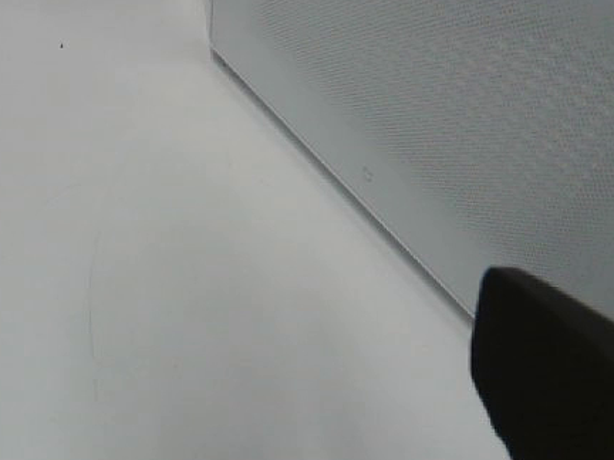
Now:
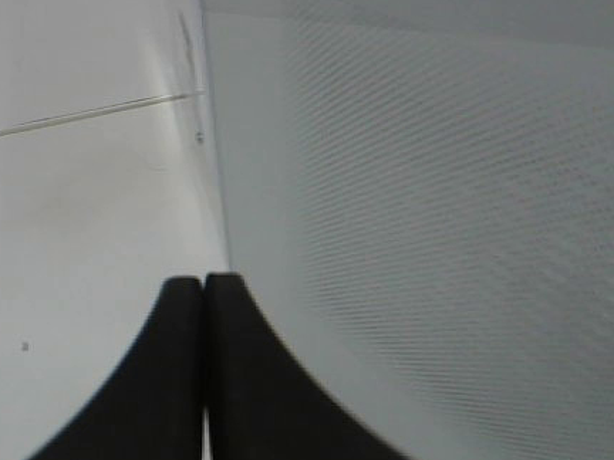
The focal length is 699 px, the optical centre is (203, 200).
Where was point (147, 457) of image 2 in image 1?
on the gripper
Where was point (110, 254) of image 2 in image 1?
[122, 1]
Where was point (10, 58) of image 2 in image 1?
out of view
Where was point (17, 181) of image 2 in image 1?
out of view
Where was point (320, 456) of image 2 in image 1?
on the gripper
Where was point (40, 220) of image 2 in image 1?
out of view
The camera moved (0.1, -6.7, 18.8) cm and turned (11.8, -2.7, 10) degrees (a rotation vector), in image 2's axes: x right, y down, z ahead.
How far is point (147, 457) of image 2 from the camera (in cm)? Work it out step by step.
In image 1: it moves with the camera, so can't triangulate
Depth ≈ 6.9 cm
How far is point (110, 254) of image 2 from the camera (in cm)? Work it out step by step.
In image 1: (122, 1)
Lens distortion: small
With the camera's turn undone = (122, 1) rotated by (-11.8, 2.7, -10) degrees = (138, 163)
Shift in y = 163 - 254 = -91 px
Pixels from centre = 163 - 200 = -37 px
Depth = (focal length × move down - pixels from centre × move ahead) / shift = (699 × (-6.7) - (-37) × 18.8) / (-91) = (-4683.3 - (-695.6)) / (-91) = -3987.7 / (-91) = 43.8 cm
